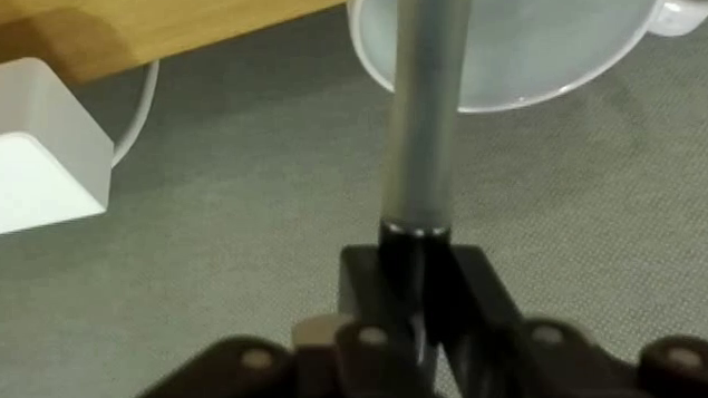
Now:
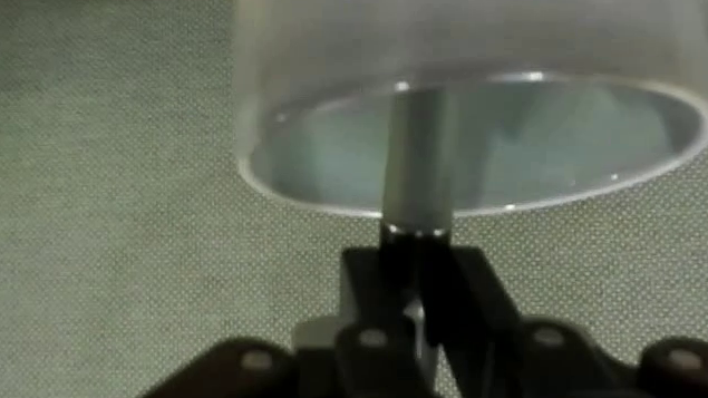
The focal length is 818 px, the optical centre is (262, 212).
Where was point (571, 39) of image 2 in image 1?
out of view
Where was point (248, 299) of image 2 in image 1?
hidden
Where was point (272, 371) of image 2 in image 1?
on the gripper
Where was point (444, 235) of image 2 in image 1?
on the gripper
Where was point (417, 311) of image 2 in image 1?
on the gripper
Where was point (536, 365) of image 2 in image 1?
on the gripper
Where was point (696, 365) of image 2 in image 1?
on the gripper
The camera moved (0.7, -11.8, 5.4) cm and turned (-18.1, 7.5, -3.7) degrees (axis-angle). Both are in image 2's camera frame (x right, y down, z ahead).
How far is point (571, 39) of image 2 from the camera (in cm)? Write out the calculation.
Match in image 1: out of view, so can't triangulate
Depth by eye ≈ 12.5 cm
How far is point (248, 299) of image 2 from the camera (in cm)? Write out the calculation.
Match in image 1: hidden, so can't triangulate
Depth by eye ≈ 37.4 cm
